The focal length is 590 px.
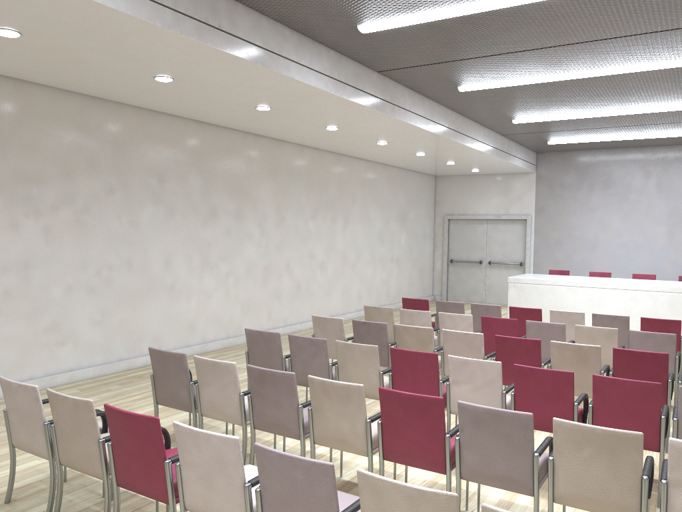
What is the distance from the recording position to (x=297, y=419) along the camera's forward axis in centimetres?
424

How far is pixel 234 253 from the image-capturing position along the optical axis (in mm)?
9632

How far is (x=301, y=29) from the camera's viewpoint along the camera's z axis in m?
6.19

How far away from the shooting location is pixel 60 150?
6.99 m

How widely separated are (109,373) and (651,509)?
6.22 meters

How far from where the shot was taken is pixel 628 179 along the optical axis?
14.0 metres

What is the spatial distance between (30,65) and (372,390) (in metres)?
4.67

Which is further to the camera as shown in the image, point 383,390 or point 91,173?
point 91,173

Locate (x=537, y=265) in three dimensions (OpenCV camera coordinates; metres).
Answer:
(5.05, 0.23, 15.20)

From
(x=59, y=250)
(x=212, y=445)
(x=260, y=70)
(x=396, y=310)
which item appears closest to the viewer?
(x=212, y=445)

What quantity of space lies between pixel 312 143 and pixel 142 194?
3.78 metres

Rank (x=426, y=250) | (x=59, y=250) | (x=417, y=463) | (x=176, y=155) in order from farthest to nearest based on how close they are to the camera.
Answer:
1. (x=426, y=250)
2. (x=176, y=155)
3. (x=59, y=250)
4. (x=417, y=463)

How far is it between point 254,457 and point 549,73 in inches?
236

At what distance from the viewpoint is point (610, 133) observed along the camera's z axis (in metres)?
12.1

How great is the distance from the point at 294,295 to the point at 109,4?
7292mm

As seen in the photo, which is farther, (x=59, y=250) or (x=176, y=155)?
(x=176, y=155)

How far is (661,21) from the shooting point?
228 inches

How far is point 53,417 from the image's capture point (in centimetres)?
367

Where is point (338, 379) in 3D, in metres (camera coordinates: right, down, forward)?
(-0.03, 1.14, 5.52)

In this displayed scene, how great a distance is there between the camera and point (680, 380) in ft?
16.9

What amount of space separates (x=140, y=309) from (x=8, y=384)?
4.27 m

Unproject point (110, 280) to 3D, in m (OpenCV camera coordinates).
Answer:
(-2.98, 0.31, 7.65)

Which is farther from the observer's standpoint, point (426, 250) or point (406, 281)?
point (426, 250)
